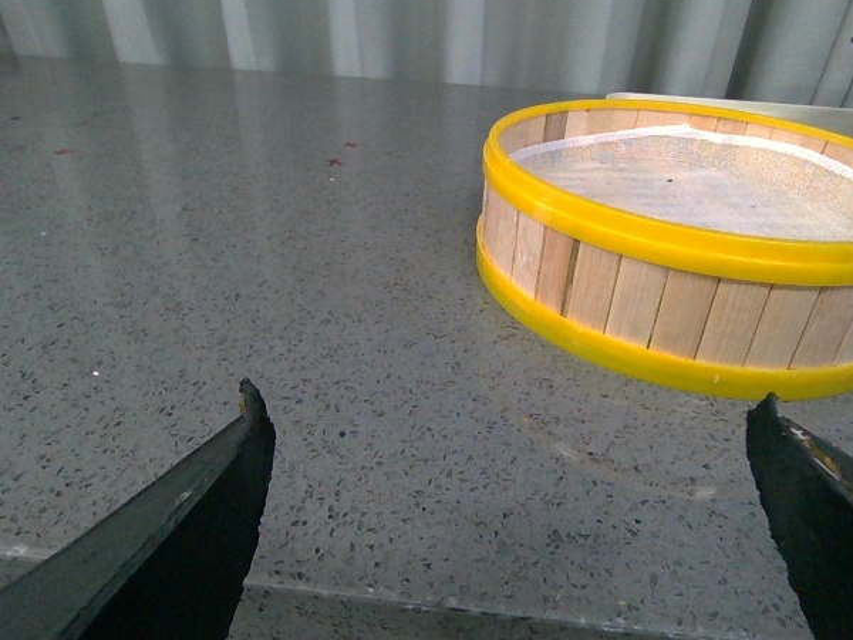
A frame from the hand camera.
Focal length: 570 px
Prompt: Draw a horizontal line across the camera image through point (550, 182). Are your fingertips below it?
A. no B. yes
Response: B

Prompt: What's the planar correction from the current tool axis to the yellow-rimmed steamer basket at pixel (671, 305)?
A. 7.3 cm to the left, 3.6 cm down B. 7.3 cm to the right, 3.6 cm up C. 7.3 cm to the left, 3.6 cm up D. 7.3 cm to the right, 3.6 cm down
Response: D

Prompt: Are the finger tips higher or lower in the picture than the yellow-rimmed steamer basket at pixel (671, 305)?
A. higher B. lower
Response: B

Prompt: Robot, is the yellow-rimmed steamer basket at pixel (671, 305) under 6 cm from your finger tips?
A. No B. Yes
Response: A

